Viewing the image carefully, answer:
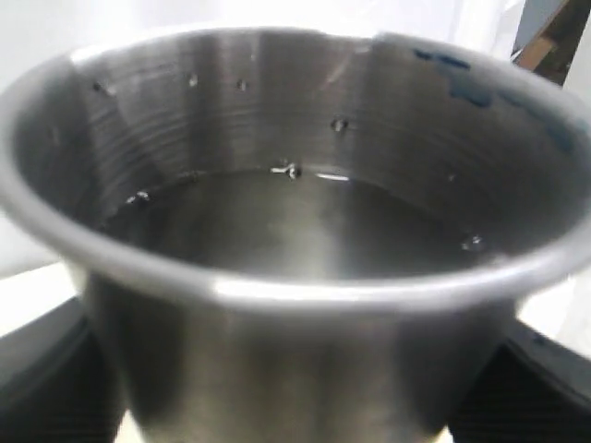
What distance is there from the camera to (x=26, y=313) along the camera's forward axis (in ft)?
1.201

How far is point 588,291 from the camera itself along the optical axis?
48.4 cm

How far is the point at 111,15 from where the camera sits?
37.5 cm

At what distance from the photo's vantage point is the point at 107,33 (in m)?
0.379

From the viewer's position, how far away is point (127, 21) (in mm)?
387

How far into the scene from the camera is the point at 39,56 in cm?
35.0

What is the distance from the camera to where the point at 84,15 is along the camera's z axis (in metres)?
0.361

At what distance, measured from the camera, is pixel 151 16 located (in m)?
0.400
